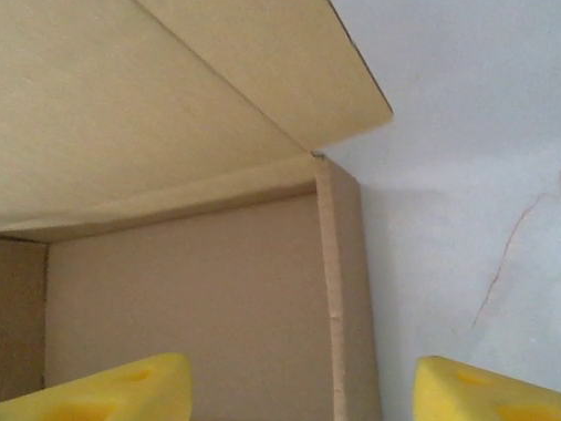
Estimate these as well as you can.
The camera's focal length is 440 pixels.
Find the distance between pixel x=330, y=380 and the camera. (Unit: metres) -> 0.243 m
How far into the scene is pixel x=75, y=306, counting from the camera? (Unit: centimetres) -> 34.9 cm
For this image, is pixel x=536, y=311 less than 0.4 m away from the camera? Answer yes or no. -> yes
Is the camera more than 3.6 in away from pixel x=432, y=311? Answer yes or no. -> yes
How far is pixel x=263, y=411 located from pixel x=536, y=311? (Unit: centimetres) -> 16.2 cm
